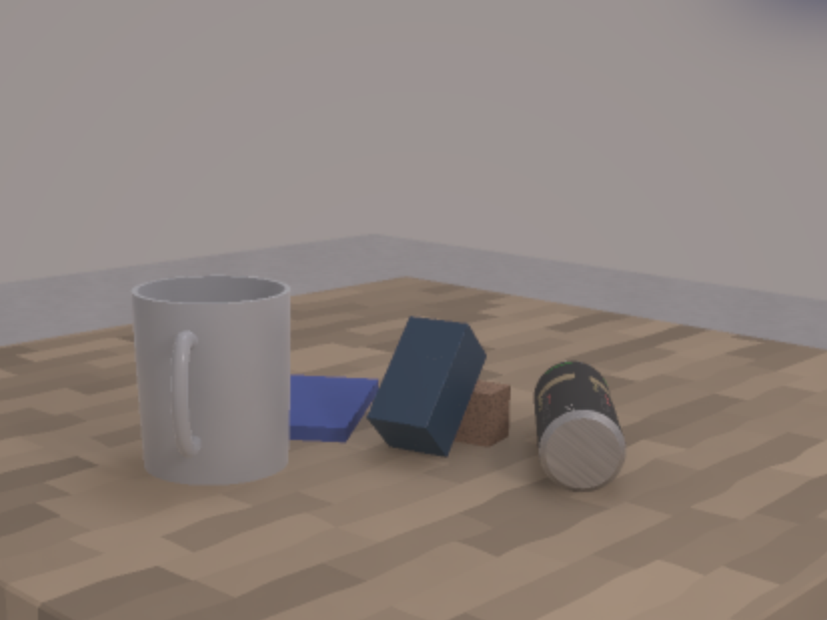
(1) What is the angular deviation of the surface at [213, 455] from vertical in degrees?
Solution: 3
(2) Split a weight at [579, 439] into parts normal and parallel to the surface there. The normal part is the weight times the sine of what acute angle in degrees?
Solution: 0
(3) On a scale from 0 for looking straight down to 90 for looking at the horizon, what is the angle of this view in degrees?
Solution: 79
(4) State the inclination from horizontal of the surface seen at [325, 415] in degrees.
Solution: 0
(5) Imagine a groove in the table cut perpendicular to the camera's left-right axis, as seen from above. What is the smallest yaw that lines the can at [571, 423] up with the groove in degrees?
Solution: 4
